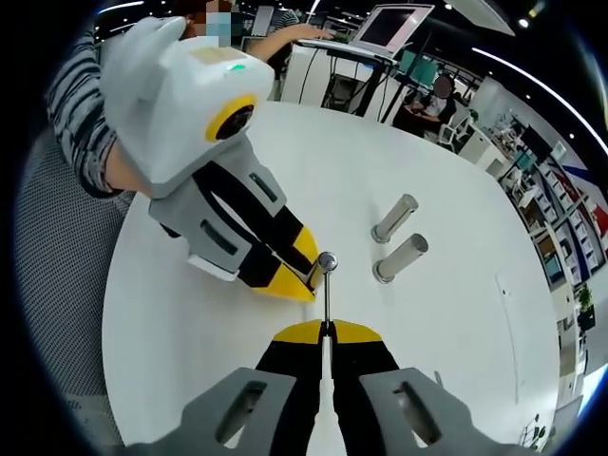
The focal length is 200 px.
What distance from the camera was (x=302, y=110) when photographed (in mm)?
378

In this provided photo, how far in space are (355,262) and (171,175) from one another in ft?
0.579

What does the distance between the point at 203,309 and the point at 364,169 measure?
284 millimetres

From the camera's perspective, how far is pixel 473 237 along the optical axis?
0.973 ft

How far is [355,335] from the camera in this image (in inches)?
3.49

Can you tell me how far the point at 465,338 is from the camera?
0.176 metres

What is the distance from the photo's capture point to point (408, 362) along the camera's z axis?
151mm

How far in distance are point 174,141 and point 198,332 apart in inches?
5.51

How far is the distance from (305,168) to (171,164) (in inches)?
8.38

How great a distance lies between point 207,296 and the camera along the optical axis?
0.144 metres

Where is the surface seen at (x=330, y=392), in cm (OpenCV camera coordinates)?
(1.1, 12.9, 12.4)

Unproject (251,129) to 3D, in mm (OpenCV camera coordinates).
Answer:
(-108, -169, 290)

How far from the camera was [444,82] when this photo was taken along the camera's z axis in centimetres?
130.1

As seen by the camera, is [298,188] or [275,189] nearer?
[275,189]

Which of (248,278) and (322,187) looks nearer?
(248,278)

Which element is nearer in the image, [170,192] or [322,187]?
[170,192]

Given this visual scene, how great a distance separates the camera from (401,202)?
18.3cm

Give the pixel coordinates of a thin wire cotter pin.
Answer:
[326,297]
